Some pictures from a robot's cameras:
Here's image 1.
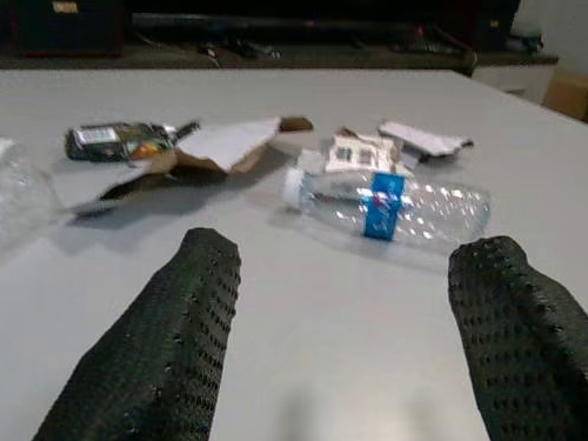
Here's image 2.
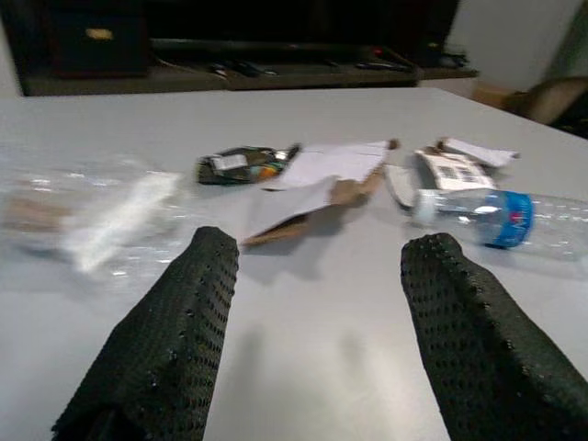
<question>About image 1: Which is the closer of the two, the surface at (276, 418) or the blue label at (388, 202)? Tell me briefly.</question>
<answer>Pretty sure it's the surface at (276, 418).</answer>
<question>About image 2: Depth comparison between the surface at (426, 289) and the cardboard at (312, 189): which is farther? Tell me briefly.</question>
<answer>That would be the cardboard at (312, 189).</answer>
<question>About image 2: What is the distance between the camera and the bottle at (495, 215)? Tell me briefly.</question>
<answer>32 cm or so.</answer>
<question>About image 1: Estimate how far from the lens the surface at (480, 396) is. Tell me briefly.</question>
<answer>The depth is 9 cm.</answer>
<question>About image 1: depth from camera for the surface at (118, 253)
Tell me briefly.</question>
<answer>It's roughly 32 cm from the lens.</answer>
